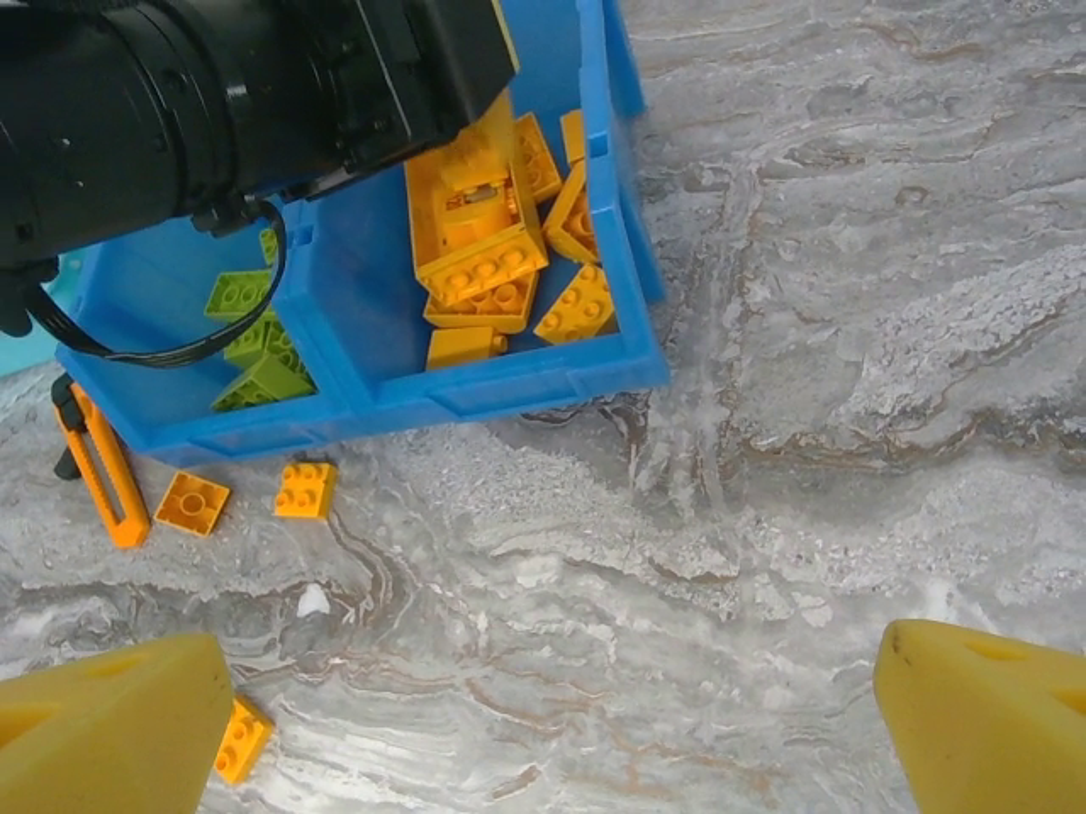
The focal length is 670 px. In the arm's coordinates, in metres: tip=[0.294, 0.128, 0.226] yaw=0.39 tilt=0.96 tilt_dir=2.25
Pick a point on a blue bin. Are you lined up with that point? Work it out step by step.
Blue bin: pixel (348, 301)
Where the gripper would land, going straight down: (749, 703)
Offset right in the picture ≈ -0.152 m
Offset up in the picture ≈ 0.180 m
Picture right, in the arm's axes = (cos(yaw), sin(yaw)) = (cos(0.39), sin(0.39)) = (0.925, 0.380)
Picture up, in the arm's axes = (-sin(yaw), cos(yaw)) = (-0.380, 0.925)
Move = offset right × picture right + offset up × picture up = -0.152 × (0.925, 0.380) + 0.180 × (-0.380, 0.925) = (-0.209, 0.109) m
New position = tip + move = (0.294, 0.128) + (-0.209, 0.109) = (0.085, 0.237) m
Distance to move = √((-0.209)² + 0.109²) = 0.236 m
Lined up (within 0.02 m)? 0.236 ≥ 0.02, so no
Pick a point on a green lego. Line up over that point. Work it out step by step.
Green lego: pixel (268, 382)
Where the gripper would land, going straight down: (749, 703)
Offset right in the picture ≈ -0.226 m
Offset up in the picture ≈ 0.166 m
Picture right, in the arm's axes = (cos(yaw), sin(yaw)) = (cos(0.39), sin(0.39)) = (0.925, 0.380)
Picture up, in the arm's axes = (-sin(yaw), cos(yaw)) = (-0.380, 0.925)
Move = offset right × picture right + offset up × picture up = -0.226 × (0.925, 0.380) + 0.166 × (-0.380, 0.925) = (-0.272, 0.068) m
New position = tip + move = (0.294, 0.128) + (-0.272, 0.068) = (0.022, 0.196) m
Distance to move = √((-0.272)² + 0.068²) = 0.280 m
Lined up before the move (within 0.02 m)? 0.280 ≥ 0.02, so no
